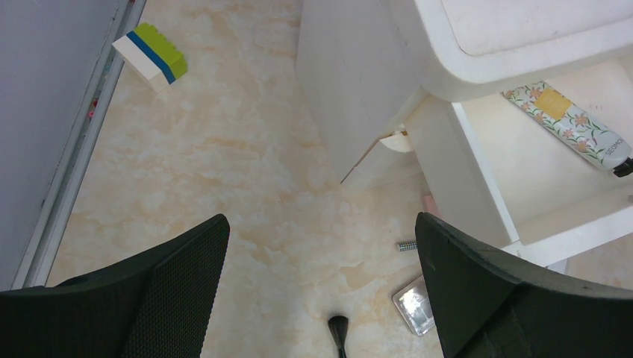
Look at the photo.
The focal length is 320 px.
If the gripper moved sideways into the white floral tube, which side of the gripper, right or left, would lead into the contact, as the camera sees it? right
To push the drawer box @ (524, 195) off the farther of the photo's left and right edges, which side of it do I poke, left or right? right
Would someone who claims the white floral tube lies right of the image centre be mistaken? no
